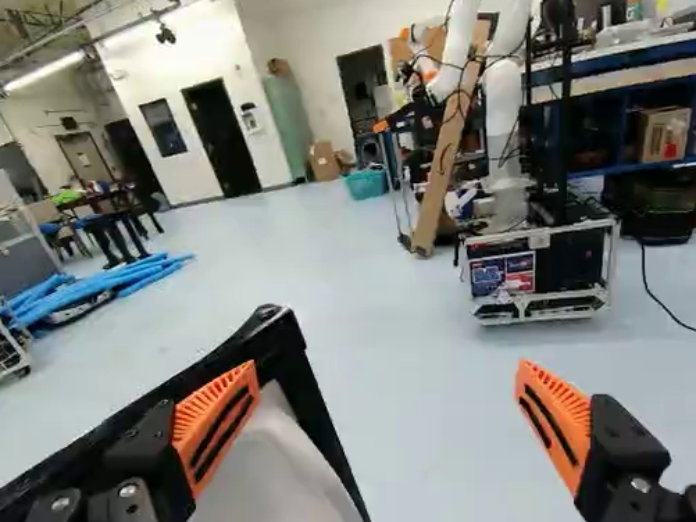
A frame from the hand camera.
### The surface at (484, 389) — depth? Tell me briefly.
It's 1.08 m away.

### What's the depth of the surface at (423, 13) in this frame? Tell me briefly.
That's 5.65 m.

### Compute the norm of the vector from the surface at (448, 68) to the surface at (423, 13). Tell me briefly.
5.62 m

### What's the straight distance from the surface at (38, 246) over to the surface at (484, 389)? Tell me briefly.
Around 3.82 m.

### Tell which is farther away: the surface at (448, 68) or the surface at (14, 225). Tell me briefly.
The surface at (14, 225) is further away.

